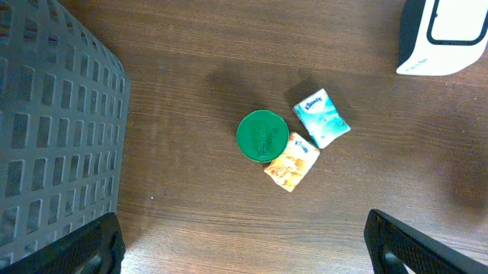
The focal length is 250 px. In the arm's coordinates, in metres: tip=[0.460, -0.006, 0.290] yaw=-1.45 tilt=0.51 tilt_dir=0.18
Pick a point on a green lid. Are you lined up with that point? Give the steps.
Green lid: at (263, 133)
Where the gripper would land: (250, 168)
Offset right in the image ≈ 0.016 m
Offset up in the image ≈ 0.049 m
Image right, in the arm's axes = (cos(yaw), sin(yaw)) = (cos(-1.45), sin(-1.45)) = (0.121, -0.993)
Image up, in the arm's axes = (-sin(yaw), cos(yaw)) = (0.993, 0.121)
Move = offset right × image right + offset up × image up = 0.016 × (0.121, -0.993) + 0.049 × (0.993, 0.121) = (0.051, -0.010) m
New position = tip + move = (0.460, -0.006) + (0.051, -0.010) = (0.511, -0.016) m
Length of the move = √(0.051² + (-0.010)²) = 0.052 m
Lined up (within 0.02 m)? 0.052 ≥ 0.02, so no
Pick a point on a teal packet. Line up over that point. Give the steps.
Teal packet: at (316, 111)
Where the gripper would land: (250, 168)
Offset right in the image ≈ 0.095 m
Offset up in the image ≈ 0.086 m
Image right, in the arm's axes = (cos(yaw), sin(yaw)) = (cos(-1.45), sin(-1.45)) = (0.121, -0.993)
Image up, in the arm's axes = (-sin(yaw), cos(yaw)) = (0.993, 0.121)
Move = offset right × image right + offset up × image up = 0.095 × (0.121, -0.993) + 0.086 × (0.993, 0.121) = (0.097, -0.084) m
New position = tip + move = (0.460, -0.006) + (0.097, -0.084) = (0.557, -0.090) m
Length of the move = √(0.097² + (-0.084)²) = 0.128 m
Lined up already (within 0.02 m)? 0.128 ≥ 0.02, so no
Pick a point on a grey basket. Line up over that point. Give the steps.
Grey basket: at (65, 82)
Where the gripper would land: (250, 168)
Offset right in the image ≈ -0.181 m
Offset up in the image ≈ 0.093 m
Image right, in the arm's axes = (cos(yaw), sin(yaw)) = (cos(-1.45), sin(-1.45)) = (0.121, -0.993)
Image up, in the arm's axes = (-sin(yaw), cos(yaw)) = (0.993, 0.121)
Move = offset right × image right + offset up × image up = -0.181 × (0.121, -0.993) + 0.093 × (0.993, 0.121) = (0.070, 0.191) m
New position = tip + move = (0.460, -0.006) + (0.070, 0.191) = (0.530, 0.185) m
Length of the move = √(0.070² + 0.191²) = 0.203 m
Lined up already (within 0.02 m)? 0.203 ≥ 0.02, so no
